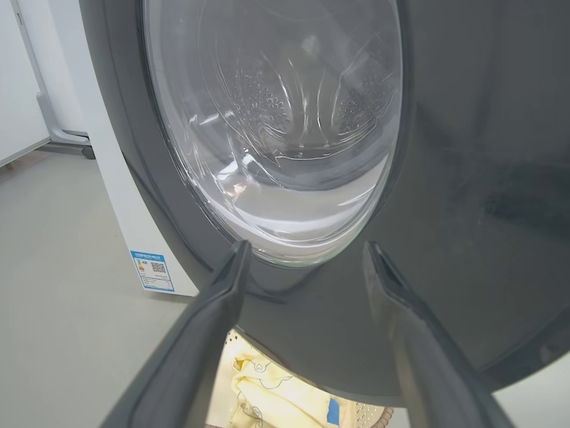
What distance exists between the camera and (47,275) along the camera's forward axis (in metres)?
0.666

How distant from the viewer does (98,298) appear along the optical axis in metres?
0.626

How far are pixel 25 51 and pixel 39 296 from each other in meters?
0.756

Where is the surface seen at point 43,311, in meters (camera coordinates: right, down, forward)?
(-0.473, 0.190, 0.597)

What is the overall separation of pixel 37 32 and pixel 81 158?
15.75 inches

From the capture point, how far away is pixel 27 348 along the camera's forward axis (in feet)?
1.763

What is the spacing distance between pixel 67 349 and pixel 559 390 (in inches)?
35.17

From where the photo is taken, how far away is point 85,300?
24.43 inches

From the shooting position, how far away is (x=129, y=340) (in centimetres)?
55.6

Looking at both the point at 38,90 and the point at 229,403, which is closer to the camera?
the point at 229,403

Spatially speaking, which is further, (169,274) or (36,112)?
(36,112)

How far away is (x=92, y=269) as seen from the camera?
686mm

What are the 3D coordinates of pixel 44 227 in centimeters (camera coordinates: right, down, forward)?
(-62.2, 3.6, 78.7)

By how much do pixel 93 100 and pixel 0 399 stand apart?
19.24 inches

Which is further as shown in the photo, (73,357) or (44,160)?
(44,160)

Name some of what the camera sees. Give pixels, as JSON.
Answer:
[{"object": "large round washing machine door", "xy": [520, 179]}]

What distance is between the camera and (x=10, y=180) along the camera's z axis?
95.2cm

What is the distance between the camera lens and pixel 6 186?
92.6 cm
